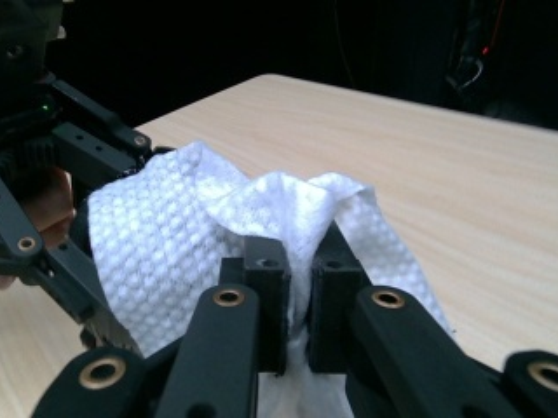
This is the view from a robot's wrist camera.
(1) Give me the range from the camera to the wipe located at (x=175, y=253).
Solution: Approx. 9.4 centimetres
(2) I'd like the distance from the camera to the point at (x=37, y=77).
Solution: Approx. 15.0 centimetres
(3) Let me check the distance from the point at (x=253, y=253) to the wipe located at (x=175, y=253).
Solution: Approx. 2.4 centimetres
(4) How far does the point at (x=414, y=162) lie from the point of view of this shot?
Solution: Approx. 39.5 centimetres
(5) Camera distance of the point at (x=445, y=375)?
Solution: Approx. 5.2 centimetres
(6) Which is further off, the point at (x=482, y=230) or the point at (x=307, y=352)?
Solution: The point at (x=482, y=230)
